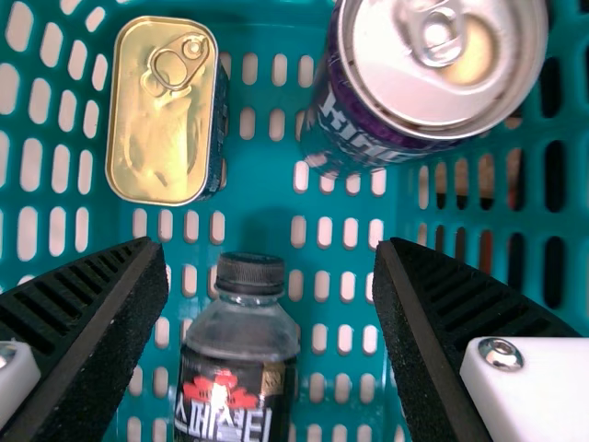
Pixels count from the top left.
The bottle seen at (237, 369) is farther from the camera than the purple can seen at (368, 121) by 8 cm.
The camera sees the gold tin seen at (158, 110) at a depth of 20 cm.
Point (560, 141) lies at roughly 12 cm from the camera.
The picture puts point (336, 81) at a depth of 10 cm.
